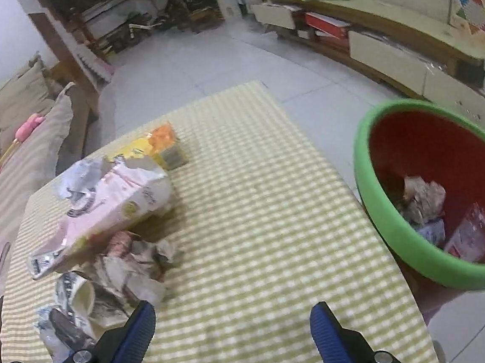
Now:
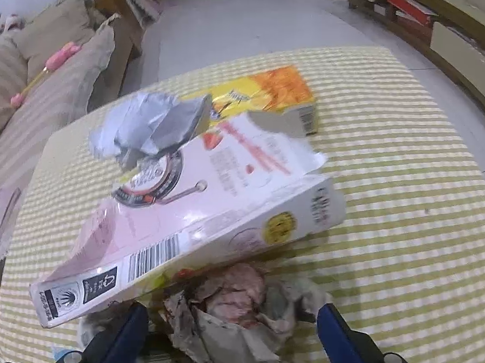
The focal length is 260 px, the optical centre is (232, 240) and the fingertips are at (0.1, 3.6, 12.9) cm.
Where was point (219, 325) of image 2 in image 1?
[109, 259]
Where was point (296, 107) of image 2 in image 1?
[164, 150]
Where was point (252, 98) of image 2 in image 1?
[143, 150]
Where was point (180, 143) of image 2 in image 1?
[97, 184]
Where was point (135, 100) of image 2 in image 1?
[76, 165]
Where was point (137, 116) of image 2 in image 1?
[76, 174]
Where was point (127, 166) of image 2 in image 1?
[75, 201]
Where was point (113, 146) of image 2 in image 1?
[67, 191]
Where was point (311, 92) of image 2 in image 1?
[174, 138]
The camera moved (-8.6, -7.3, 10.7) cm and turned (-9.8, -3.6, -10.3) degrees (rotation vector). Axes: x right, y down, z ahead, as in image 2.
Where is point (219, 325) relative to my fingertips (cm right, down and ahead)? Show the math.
In image 1: (109, 259)
Lens distortion: large, but it has little effect on this depth
Corrected for the turn = (109, 259) rotated by (9.8, 3.6, 10.3) degrees = (130, 194)
Parallax in y = 194 - 325 = -131 px
Pixels from centre = 194 - 240 = -46 px
Depth = (focal length * move down - pixels from centre * move ahead) / parallax = (260 * (-7.3) - (-46) * 10.7) / (-131) = (-1898 - (-492.2)) / (-131) = -1405.8 / (-131) = 10.7 cm
Right of the camera ≈ -0.6 cm
Down from the camera ≈ 3.7 cm
Offset = (right, down, depth) - fingertips = (-0.6, 3.7, 10.7) - (0.1, 3.6, 12.9) = (-0.7, 0.1, -2.2) cm
Is that point where the fingertips would close? yes
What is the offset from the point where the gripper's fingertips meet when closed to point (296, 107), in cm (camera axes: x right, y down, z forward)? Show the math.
In image 1: (164, 150)
Lens distortion: too large to triangulate
Depth by eye ≈ 16.9 cm
Right of the camera ≈ 4.8 cm
Down from the camera ≈ -9.7 cm
Offset = (right, down, depth) - fingertips = (4.8, -9.7, 16.9) - (0.1, 3.6, 12.9) = (4.7, -13.3, 4.0) cm
Is that point where the fingertips would close? no
